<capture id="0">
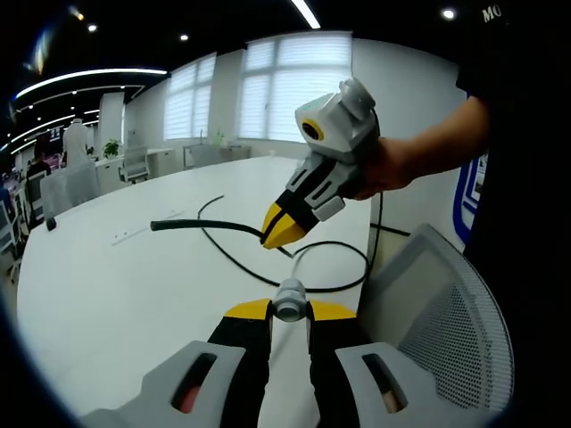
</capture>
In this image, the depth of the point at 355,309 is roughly 11.4 inches.
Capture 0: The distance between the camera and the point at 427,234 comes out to 9.8 inches.
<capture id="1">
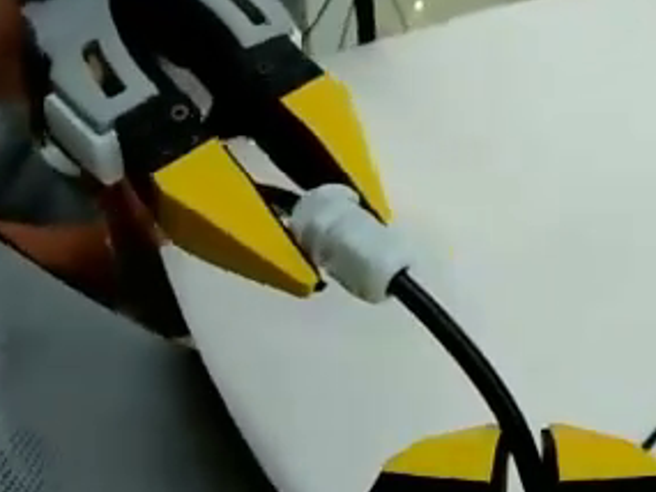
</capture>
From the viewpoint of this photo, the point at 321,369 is 13.2 inches away.
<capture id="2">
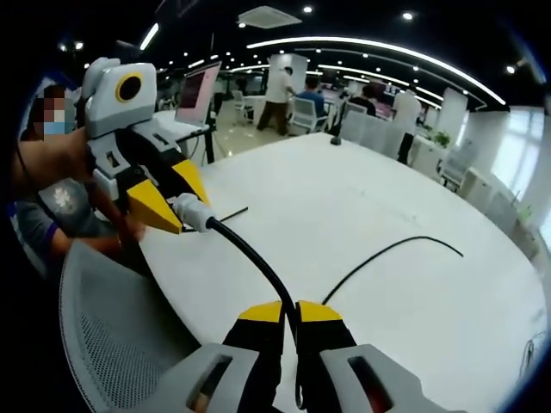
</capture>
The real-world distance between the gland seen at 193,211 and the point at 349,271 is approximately 12.2 inches.
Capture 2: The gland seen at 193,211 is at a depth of 4.3 inches.
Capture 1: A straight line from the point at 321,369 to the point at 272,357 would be 1.5 inches long.
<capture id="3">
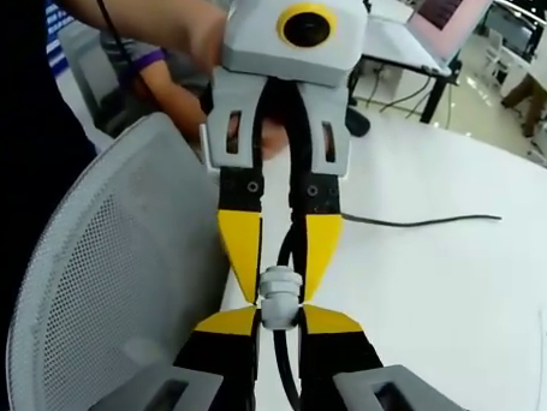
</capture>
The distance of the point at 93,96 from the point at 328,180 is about 34.6 inches.
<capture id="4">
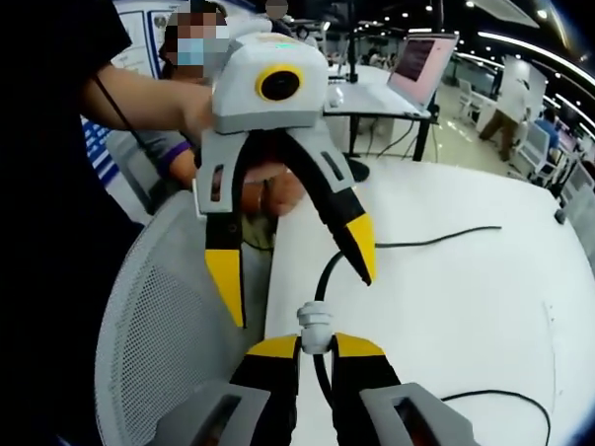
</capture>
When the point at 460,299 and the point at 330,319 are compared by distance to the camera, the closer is the point at 330,319.
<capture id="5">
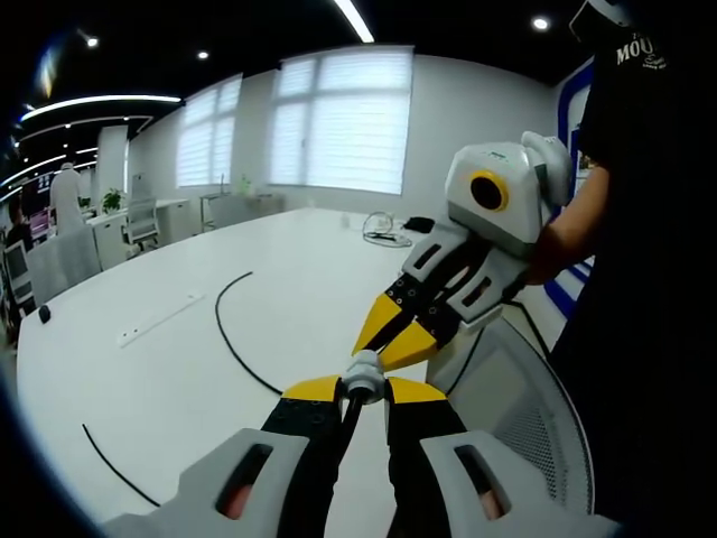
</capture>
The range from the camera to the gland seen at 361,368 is 4.7 inches.
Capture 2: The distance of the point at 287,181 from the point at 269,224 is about 8.3 inches.
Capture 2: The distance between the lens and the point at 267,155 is 29.1 inches.
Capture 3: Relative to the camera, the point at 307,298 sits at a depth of 5.0 inches.
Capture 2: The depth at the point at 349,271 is 12.9 inches.
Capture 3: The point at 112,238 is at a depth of 8.4 inches.
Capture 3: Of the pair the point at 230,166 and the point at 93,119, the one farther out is the point at 93,119.
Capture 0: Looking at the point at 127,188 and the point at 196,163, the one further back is the point at 196,163.
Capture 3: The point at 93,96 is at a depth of 25.0 inches.
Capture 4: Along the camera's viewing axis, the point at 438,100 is 128.2 inches out.
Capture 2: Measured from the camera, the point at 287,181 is 22.7 inches away.
